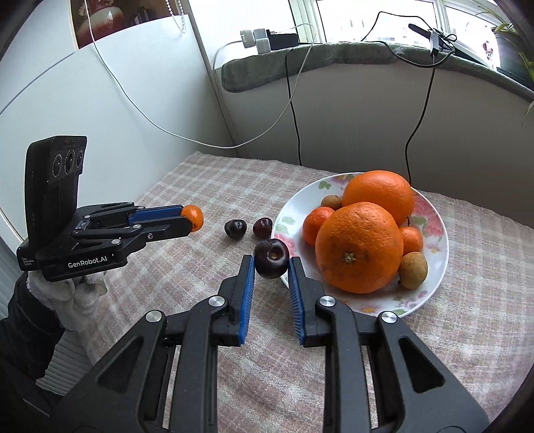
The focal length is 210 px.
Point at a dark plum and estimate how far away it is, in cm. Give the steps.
Position in the image: (271, 253)
Edges: (269, 239), (274, 278)
Span in the image = √((274 − 269)² + (278 − 239)²) = 39 px
True span ≈ 2.4 cm
Depth = focal length × true span / span in the image = 210 × 2.4 / 39 = 12.9 cm
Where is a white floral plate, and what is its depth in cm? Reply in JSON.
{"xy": [390, 298], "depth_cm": 13.4}
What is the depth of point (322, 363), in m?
0.128
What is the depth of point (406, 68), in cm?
21.6
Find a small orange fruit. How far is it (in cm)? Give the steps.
Position in the image: (317, 215)
Edges: (305, 240), (324, 206)
Span in the image = √((324 − 305)² + (240 − 206)²) = 39 px
True span ≈ 3.8 cm
Depth = focal length × true span / span in the image = 210 × 3.8 / 39 = 20.5 cm
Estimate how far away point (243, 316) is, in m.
0.073
